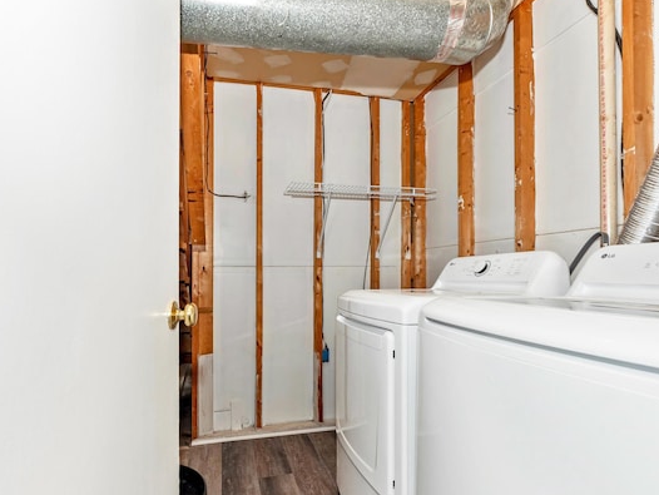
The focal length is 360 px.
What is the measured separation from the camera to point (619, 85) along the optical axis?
146cm

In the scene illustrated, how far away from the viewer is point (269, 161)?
261cm

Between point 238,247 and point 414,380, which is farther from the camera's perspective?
point 238,247

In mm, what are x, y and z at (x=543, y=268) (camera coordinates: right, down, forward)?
(817, 86, 1465)

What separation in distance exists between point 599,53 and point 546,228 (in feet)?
2.30

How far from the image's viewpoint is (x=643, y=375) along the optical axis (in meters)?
0.54

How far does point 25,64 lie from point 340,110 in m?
2.59

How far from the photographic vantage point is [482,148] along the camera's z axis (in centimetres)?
218

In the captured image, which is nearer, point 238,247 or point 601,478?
point 601,478

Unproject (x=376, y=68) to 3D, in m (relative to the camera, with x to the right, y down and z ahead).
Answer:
(0.29, -1.16, 2.46)

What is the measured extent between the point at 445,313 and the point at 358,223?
6.00ft

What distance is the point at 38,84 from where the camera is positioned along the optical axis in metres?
0.37

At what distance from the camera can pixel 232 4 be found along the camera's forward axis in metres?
1.52

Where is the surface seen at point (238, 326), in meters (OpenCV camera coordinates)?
(-0.65, 0.56, 2.50)

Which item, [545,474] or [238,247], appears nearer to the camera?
[545,474]

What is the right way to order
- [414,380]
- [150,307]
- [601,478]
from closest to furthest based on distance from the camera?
[601,478] → [150,307] → [414,380]

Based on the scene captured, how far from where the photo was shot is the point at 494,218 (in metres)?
2.07

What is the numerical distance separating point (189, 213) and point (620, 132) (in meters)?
2.07

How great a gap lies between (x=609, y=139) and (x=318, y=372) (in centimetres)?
207

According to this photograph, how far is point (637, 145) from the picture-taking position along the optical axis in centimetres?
137

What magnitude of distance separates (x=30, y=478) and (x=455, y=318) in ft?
2.82

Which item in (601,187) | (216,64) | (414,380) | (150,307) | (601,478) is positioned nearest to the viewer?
(601,478)

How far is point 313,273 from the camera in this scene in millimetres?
2663
